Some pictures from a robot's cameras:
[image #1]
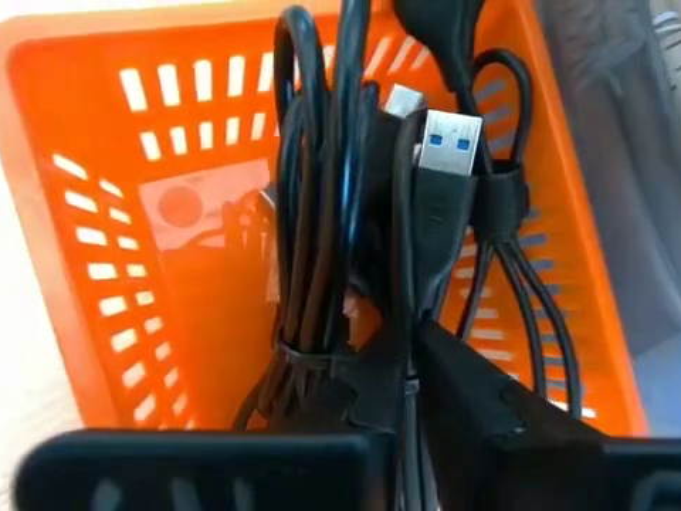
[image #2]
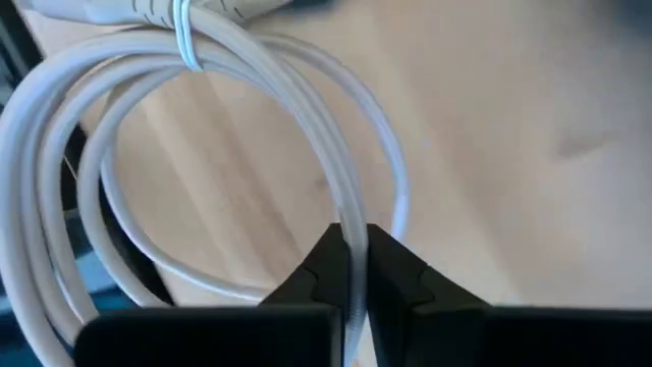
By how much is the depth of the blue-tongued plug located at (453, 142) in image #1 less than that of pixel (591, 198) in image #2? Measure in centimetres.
4.8 cm

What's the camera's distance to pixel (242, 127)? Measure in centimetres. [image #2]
18.1 cm

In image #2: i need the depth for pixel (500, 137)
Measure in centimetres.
15.5 cm

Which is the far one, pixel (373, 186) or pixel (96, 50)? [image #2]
Pixel (373, 186)

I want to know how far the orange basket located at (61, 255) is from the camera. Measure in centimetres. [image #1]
7.8 cm

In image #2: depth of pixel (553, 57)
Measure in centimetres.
14.6 cm

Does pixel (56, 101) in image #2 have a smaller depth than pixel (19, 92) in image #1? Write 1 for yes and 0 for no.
0

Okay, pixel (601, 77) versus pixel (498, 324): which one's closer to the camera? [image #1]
Pixel (601, 77)

